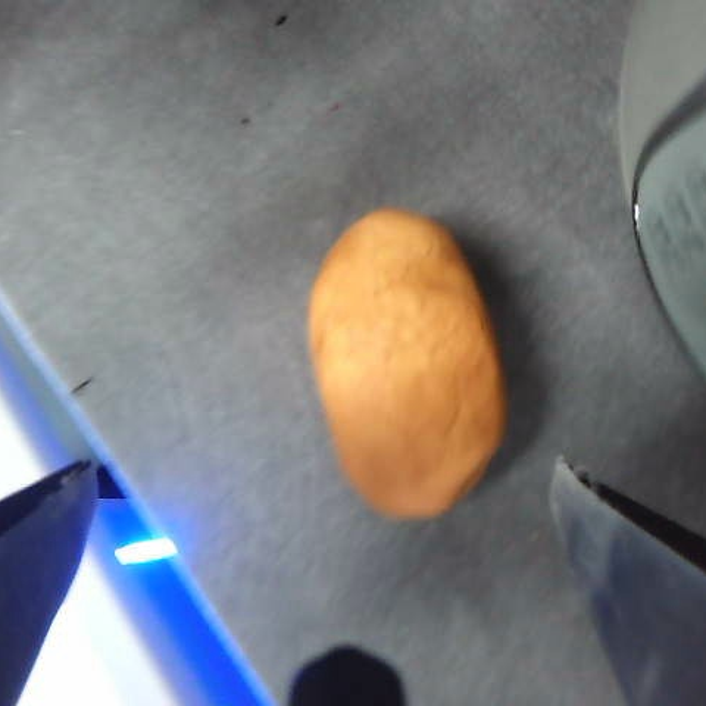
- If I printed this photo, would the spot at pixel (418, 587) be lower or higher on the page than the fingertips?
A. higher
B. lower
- B
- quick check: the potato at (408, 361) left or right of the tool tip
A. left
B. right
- B
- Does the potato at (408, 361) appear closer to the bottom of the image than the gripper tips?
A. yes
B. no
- B
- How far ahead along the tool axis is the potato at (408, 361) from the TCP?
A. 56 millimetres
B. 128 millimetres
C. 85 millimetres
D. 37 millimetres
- A
